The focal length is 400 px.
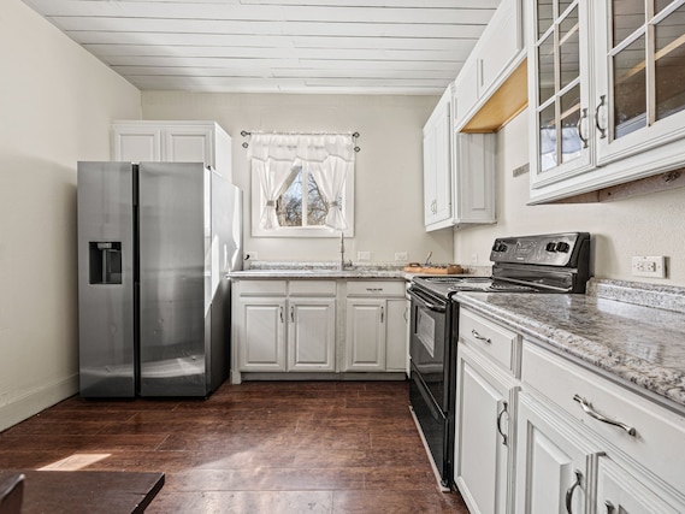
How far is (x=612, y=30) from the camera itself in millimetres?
1172

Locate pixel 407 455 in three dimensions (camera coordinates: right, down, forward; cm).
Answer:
(34, 105, 209)

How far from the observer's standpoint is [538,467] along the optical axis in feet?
3.46

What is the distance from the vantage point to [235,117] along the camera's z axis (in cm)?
392

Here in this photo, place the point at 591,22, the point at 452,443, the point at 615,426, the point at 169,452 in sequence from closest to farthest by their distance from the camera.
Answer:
the point at 615,426
the point at 591,22
the point at 452,443
the point at 169,452

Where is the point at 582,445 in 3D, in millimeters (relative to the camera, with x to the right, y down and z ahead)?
(527, 415, 857)

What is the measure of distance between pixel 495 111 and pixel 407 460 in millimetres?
2042

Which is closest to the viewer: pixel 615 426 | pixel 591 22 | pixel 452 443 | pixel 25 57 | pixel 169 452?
pixel 615 426

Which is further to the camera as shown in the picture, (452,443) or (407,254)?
(407,254)

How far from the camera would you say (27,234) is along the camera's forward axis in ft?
8.62

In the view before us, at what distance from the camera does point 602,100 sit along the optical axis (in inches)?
47.3

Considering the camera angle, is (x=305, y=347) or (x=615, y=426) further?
(x=305, y=347)

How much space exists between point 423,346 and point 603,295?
0.94 meters

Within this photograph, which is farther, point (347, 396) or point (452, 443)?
point (347, 396)

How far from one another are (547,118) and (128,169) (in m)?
2.69

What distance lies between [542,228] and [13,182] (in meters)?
3.16

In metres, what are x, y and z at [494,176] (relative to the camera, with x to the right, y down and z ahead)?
(1.09, -0.58, 2.81)

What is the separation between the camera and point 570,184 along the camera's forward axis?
143 centimetres

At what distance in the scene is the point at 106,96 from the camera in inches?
136

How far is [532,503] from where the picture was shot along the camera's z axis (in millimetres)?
1091

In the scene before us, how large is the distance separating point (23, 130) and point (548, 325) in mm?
3174

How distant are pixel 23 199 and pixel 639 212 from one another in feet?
11.0

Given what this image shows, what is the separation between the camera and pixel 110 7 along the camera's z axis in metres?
2.64
